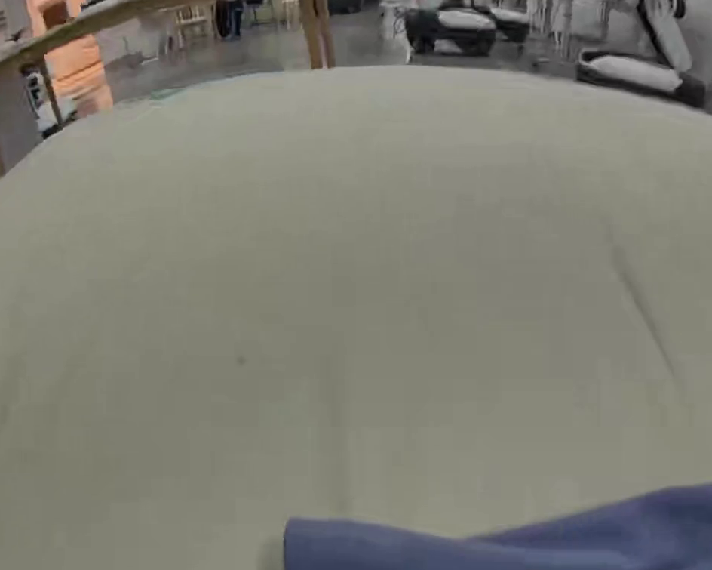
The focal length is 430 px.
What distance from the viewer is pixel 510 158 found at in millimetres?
365

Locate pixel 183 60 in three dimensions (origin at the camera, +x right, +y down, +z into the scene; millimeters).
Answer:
(-2211, -3008, 4952)

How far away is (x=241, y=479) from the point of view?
147 millimetres

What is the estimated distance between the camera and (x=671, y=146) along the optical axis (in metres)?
0.43

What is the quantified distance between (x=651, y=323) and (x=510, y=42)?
4.53 meters

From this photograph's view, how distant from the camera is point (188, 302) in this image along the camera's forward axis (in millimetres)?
237

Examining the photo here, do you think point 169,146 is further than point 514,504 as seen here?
Yes

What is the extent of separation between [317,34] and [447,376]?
1540 mm

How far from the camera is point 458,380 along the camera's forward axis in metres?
0.17

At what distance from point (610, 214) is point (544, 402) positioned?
0.20 metres

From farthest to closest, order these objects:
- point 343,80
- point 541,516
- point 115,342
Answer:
1. point 343,80
2. point 115,342
3. point 541,516

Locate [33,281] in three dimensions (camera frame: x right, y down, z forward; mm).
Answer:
(-262, -17, 292)

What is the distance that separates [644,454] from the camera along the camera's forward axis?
0.445ft

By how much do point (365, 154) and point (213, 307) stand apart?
0.22 m

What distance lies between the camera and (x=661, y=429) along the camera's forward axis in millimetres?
143

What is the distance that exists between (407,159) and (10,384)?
0.34 meters

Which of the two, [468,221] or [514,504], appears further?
[468,221]

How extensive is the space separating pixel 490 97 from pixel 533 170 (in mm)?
257

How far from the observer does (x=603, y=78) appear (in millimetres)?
1855

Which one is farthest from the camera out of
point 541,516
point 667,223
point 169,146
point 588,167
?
point 169,146

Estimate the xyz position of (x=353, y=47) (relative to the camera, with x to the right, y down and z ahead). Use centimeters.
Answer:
(-5.4, -243.4, 401.9)

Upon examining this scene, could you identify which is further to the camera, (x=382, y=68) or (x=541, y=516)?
(x=382, y=68)

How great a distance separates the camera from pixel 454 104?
0.51 meters
